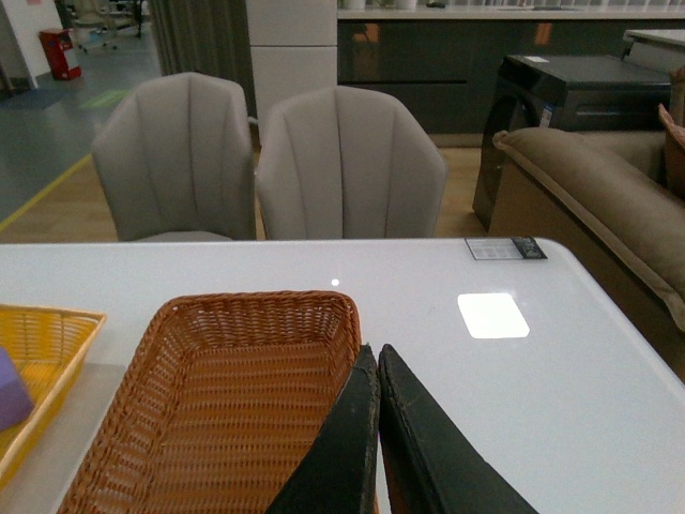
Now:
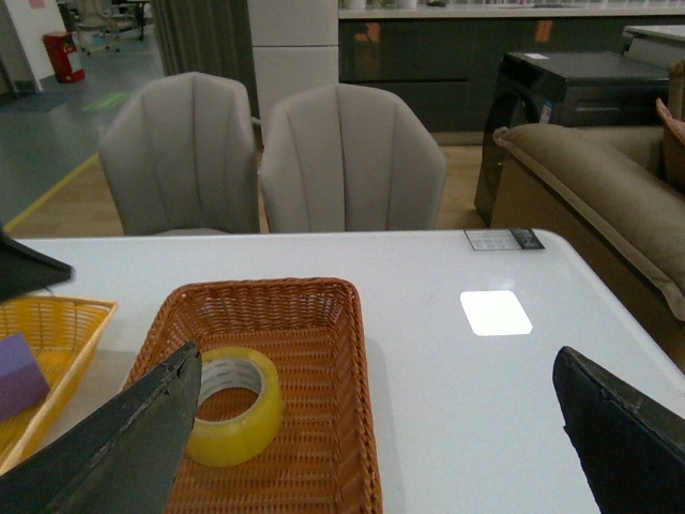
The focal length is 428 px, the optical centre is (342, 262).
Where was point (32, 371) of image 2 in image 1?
[14, 388]
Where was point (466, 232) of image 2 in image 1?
[466, 241]
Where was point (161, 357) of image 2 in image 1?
[150, 374]
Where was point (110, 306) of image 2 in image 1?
[99, 318]
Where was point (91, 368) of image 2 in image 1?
[78, 384]
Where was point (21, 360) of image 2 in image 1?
[3, 377]
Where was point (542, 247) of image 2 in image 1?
[544, 257]
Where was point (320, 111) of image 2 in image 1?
[318, 114]
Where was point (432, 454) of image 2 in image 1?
hidden
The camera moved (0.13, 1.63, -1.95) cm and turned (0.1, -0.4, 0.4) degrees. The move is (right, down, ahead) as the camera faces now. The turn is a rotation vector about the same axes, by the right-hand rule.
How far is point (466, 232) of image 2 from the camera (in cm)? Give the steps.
Match in image 1: (466, 241)
Lens distortion: small
With the camera's turn undone = (466, 241) rotated by (-0.1, 0.4, -0.4) degrees = (469, 241)
Parallax in y = 241 - 232 = 9 px, too small to triangulate
Depth by eye ~ 85.2 cm
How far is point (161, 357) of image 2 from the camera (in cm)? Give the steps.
Match in image 1: (150, 374)
Lens distortion: small
With the camera's turn undone = (150, 374) rotated by (-0.1, 0.4, -0.4) degrees = (154, 376)
Parallax in y = 376 - 357 = 19 px
Pixels from centre = 376 - 262 = 114 px
Depth = (focal length * move down - pixels from centre * move ahead) / parallax = (428 * 1.63 - 114 * (-1.95)) / 19 = (697.64 - (-222.3)) / 19 = 919.94 / 19 = 48.4 cm
